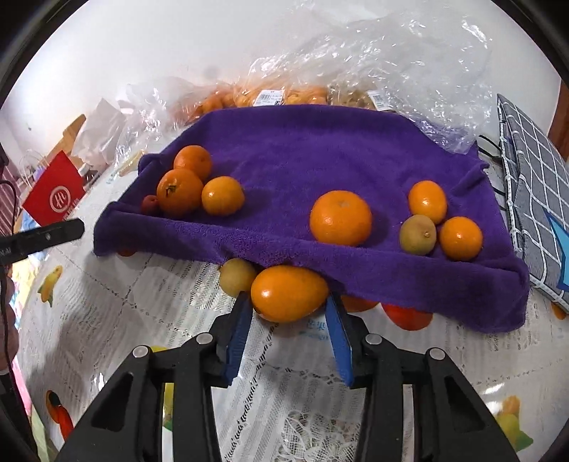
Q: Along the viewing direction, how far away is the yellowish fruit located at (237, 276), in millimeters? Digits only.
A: 124
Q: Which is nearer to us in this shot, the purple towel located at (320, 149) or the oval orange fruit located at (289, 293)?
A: oval orange fruit
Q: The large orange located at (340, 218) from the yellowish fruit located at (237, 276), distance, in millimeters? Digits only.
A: 70
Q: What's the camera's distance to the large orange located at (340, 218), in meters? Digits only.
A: 0.127
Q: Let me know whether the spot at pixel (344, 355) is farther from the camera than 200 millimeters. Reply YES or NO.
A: NO
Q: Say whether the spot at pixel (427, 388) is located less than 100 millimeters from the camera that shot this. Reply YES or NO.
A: YES
